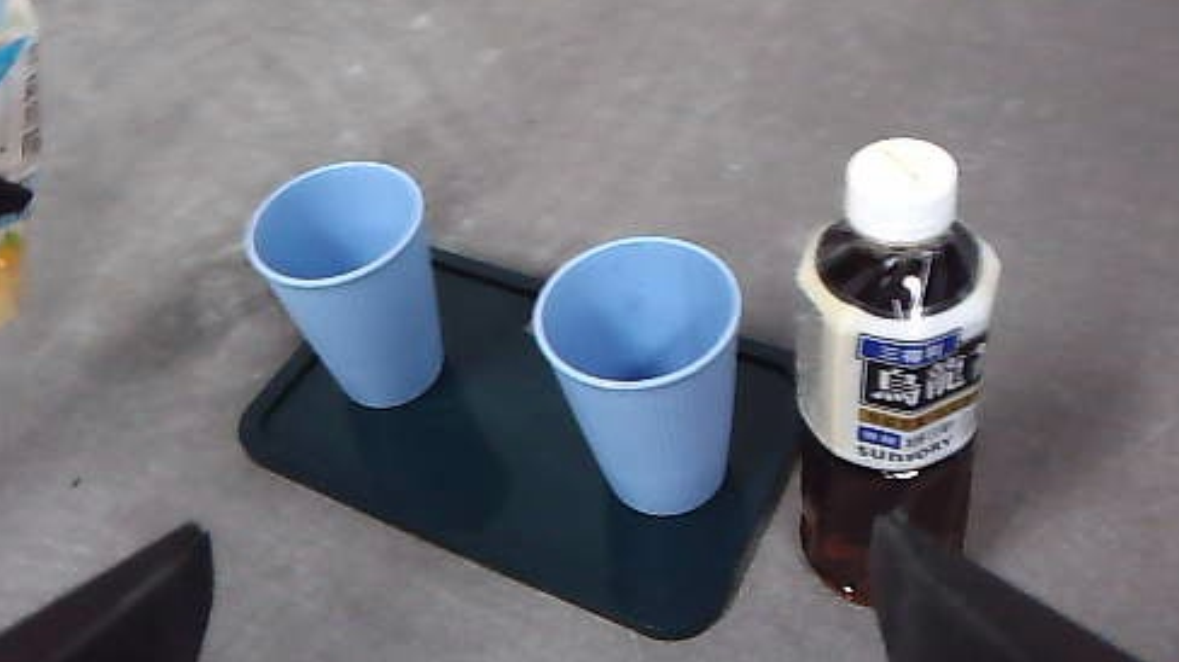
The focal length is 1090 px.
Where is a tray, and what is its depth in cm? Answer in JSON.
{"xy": [481, 467], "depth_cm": 52.1}
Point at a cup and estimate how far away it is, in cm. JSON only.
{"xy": [636, 315], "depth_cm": 48.3}
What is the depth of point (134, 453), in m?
0.568
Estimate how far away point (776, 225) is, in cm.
60.7
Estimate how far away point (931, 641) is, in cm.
10.5
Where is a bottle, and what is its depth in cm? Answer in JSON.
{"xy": [895, 279], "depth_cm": 33.4}
